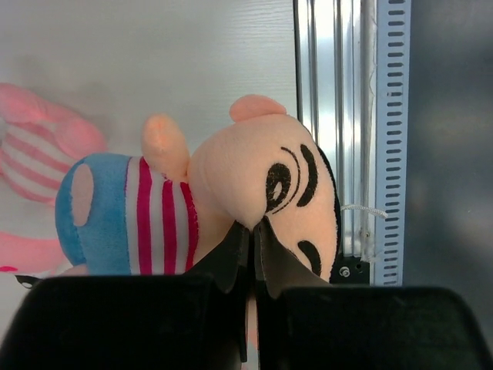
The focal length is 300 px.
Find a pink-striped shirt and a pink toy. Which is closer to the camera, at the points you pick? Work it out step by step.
Pink-striped shirt: pixel (162, 215), depth ~ 14.6 cm
Pink toy: pixel (47, 138), depth ~ 26.5 cm
Comparison: 14.6 < 26.5
Closer to the camera: pink-striped shirt
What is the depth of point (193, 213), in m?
0.148
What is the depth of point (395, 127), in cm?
35.7
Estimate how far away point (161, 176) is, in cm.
15.3
